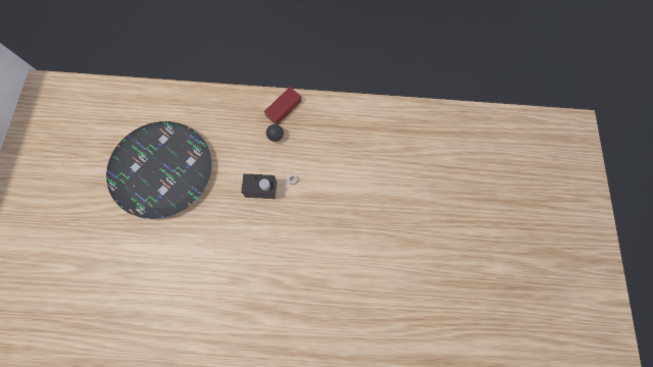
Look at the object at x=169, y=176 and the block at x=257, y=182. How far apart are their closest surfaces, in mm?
75
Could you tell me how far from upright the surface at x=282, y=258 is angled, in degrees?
90
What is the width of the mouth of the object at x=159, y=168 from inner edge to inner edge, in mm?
217
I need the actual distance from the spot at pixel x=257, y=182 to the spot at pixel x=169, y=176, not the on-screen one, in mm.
202
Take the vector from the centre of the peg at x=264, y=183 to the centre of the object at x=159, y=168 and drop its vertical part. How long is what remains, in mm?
235
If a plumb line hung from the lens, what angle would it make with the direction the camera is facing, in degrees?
16
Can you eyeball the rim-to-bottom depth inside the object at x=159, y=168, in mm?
14
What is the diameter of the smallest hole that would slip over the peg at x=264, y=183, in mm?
20
